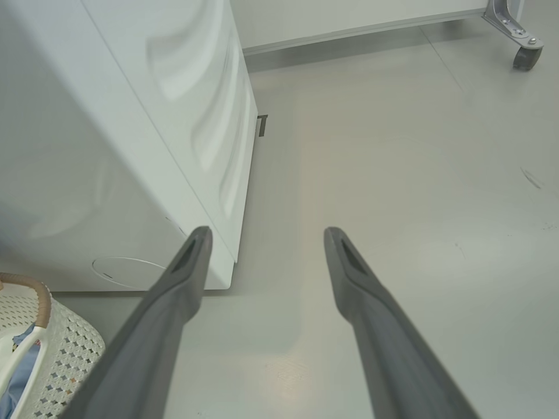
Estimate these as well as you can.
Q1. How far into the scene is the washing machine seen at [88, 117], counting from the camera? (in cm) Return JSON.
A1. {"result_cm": 18.2}

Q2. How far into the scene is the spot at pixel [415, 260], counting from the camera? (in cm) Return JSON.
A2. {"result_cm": 43.0}

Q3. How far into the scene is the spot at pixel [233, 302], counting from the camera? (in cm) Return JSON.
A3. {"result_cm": 42.7}

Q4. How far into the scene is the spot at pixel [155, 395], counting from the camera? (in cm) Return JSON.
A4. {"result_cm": 5.7}

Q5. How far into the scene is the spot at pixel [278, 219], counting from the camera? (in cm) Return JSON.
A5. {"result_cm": 52.7}

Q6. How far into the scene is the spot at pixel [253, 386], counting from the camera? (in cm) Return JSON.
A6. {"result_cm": 34.2}

